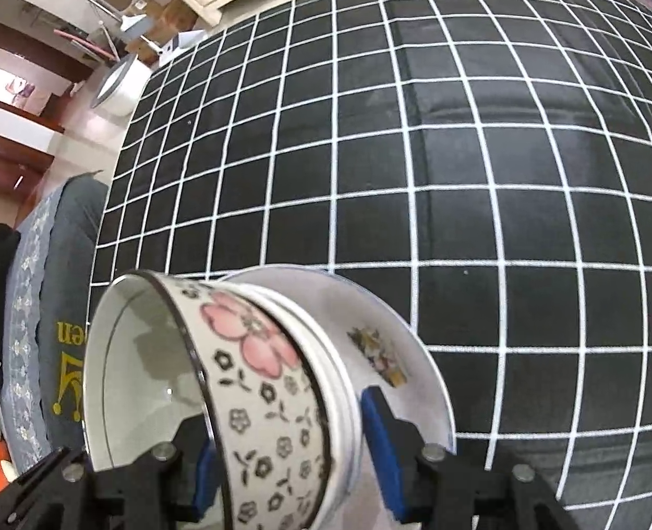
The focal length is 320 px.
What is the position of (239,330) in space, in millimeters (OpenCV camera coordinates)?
(-25, 18, 87)

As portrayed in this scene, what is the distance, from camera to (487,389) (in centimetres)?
14.4

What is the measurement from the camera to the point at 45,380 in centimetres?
37.5

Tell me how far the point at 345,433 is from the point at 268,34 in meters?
0.38

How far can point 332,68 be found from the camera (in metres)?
0.24

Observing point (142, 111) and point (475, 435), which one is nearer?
point (475, 435)

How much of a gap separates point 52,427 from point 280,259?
0.56 meters

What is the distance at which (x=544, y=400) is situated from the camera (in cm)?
13.0

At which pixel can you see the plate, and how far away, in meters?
(406, 361), 0.129 meters

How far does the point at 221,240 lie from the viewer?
23.4 centimetres

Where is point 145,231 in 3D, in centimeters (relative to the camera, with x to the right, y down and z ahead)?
(-17.5, -3.8, 27.8)

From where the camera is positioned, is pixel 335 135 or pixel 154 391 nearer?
pixel 154 391

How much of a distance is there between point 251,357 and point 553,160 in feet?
0.67

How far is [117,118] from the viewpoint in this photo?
1373 millimetres

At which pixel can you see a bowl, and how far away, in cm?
(260,388), 7.8 cm

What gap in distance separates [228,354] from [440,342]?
121mm

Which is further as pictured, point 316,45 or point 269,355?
point 316,45

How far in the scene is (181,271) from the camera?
24.5 centimetres

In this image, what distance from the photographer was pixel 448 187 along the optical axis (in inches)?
7.03
